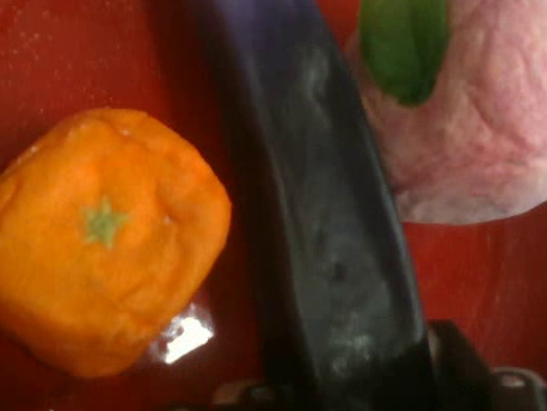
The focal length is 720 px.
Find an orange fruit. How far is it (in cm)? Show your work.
Location: (98, 235)
Edge pixels: (14, 336), (178, 135)
Size in the image = sqrt((178 - 14)^2 + (336 - 135)^2) = 259 px
Real size: about 5.7 cm
Distance = focal length * real size / size in the image = 720 * 5.7 / 259 = 15.8 cm
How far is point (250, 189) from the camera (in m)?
0.18
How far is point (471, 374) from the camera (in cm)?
14.7
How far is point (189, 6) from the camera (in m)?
0.20
